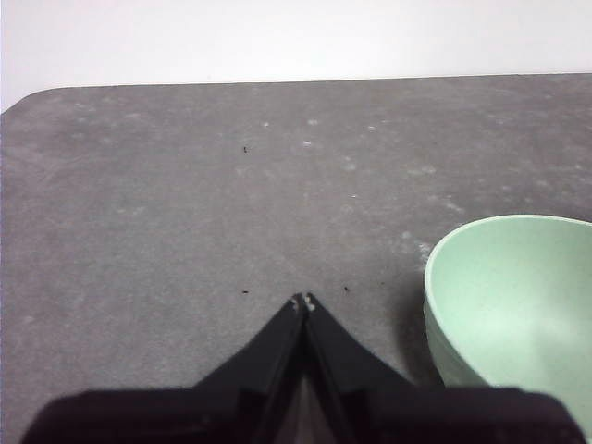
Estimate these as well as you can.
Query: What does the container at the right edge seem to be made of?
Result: It seems to be made of smooth plastic.
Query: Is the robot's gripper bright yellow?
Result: No, the gripper is black.
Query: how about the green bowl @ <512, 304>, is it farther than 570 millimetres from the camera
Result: no
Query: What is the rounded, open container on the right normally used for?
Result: Holding food or small items.
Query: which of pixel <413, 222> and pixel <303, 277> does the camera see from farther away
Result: pixel <413, 222>
